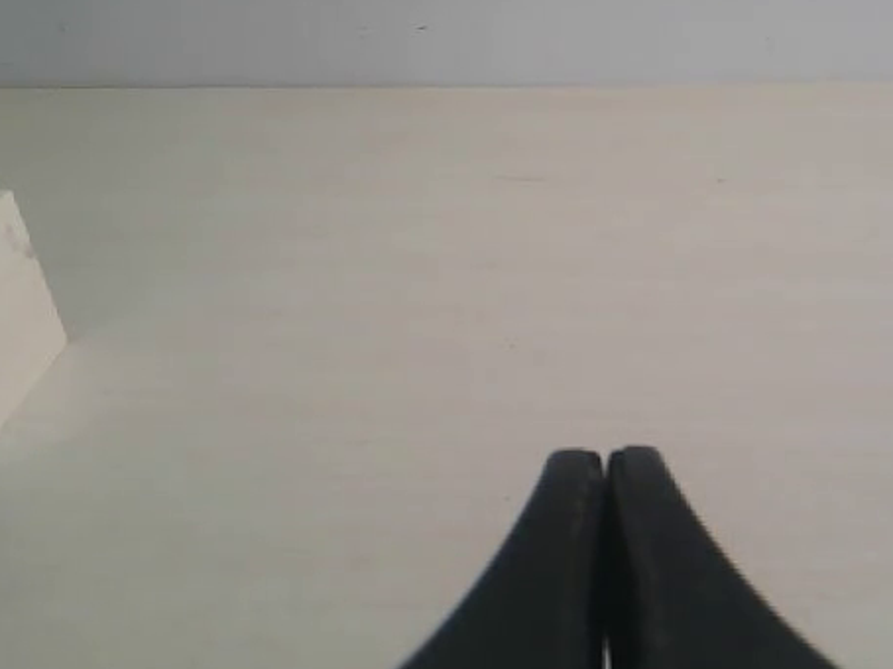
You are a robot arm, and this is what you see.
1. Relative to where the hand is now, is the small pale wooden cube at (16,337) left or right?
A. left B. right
A. left
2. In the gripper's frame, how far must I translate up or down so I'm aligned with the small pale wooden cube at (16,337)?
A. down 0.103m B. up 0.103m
A. down 0.103m
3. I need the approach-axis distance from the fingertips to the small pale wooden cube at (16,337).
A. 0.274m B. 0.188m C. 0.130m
A. 0.274m
